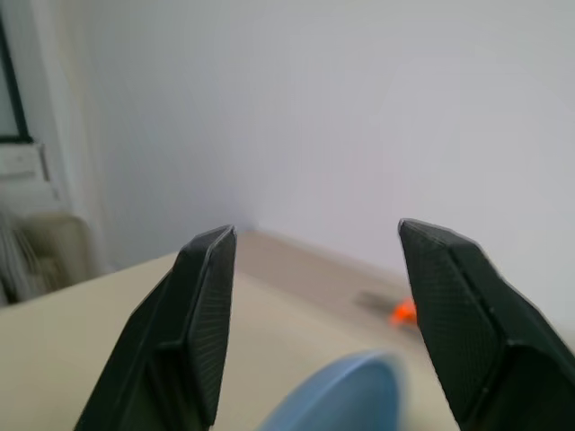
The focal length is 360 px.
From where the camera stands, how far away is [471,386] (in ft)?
0.215

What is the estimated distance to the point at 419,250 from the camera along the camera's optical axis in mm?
86

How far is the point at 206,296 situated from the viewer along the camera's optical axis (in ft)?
0.224

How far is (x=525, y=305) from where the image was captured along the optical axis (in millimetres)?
62

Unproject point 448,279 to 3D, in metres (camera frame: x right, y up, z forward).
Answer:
(0.033, -0.013, 0.070)

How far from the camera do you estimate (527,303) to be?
0.205ft

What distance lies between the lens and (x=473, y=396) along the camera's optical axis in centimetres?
6.5

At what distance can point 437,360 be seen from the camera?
0.078m

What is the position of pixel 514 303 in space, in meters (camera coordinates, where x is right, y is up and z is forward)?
(0.041, -0.016, 0.062)

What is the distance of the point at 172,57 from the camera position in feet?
2.792

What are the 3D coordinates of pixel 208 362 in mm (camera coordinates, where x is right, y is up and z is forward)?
(-14, -28, 68)

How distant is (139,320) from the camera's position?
0.063 meters
